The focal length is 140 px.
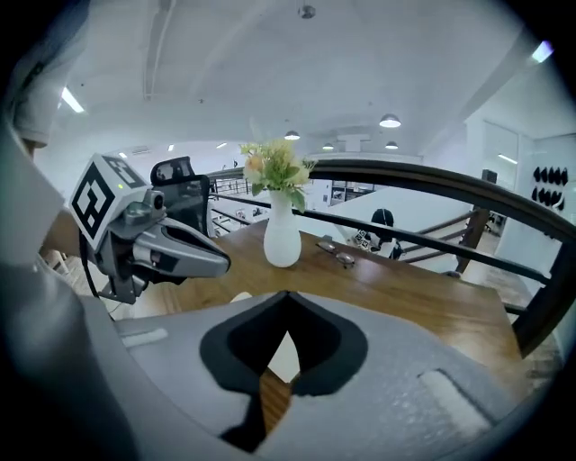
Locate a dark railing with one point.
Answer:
(433, 179)

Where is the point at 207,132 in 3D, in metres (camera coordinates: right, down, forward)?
(-2.565, -2.949, 3.419)

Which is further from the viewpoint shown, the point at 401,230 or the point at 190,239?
the point at 401,230

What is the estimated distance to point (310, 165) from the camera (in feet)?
0.957

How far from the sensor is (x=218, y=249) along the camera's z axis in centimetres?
15.6

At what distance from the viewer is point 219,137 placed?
3.794 m

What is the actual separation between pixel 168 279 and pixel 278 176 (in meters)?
0.234

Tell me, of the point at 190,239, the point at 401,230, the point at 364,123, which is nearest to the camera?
the point at 190,239

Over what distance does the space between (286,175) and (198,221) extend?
87.1 centimetres

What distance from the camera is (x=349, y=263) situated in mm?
352

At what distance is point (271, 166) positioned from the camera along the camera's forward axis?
9.30 inches

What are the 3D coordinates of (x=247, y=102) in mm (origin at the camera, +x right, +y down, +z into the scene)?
(-1131, -3454, 2920)

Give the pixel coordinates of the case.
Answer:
(281, 356)

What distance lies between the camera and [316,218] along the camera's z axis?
0.599 m

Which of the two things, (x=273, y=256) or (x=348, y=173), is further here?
(x=348, y=173)

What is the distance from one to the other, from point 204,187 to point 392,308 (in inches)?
42.94

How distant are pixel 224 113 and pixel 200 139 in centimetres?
123.2

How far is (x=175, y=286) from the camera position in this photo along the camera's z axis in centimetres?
27.0

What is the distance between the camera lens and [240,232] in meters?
0.561
